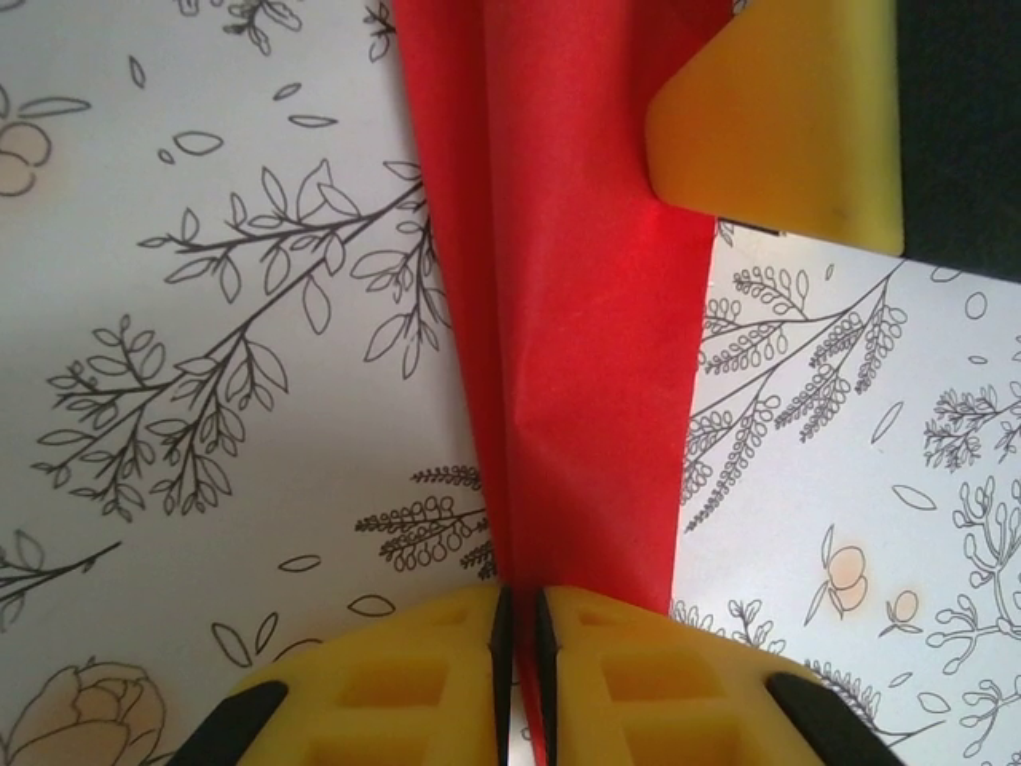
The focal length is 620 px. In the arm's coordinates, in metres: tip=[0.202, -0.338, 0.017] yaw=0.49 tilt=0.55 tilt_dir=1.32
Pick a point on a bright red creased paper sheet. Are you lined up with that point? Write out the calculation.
Bright red creased paper sheet: pixel (576, 278)
Going straight down, the gripper lands at: (527, 611)
Error right in the picture ≈ 0.008 m
Error up in the picture ≈ 0.050 m
Picture right, in the arm's axes = (cos(yaw), sin(yaw)) = (cos(0.49), sin(0.49)) = (0.882, 0.471)
Picture up, in the arm's axes = (-sin(yaw), cos(yaw)) = (-0.471, 0.882)
Move = error right × picture right + error up × picture up = 0.008 × (0.882, 0.471) + 0.050 × (-0.471, 0.882) = (-0.016, 0.048) m
Goal = tip + move = (0.202, -0.338) + (-0.016, 0.048) = (0.186, -0.290) m
Length of the move = √((-0.016)² + 0.048²) = 0.051 m
Lined up (within 0.02 m)? 0.051 ≥ 0.02, so no
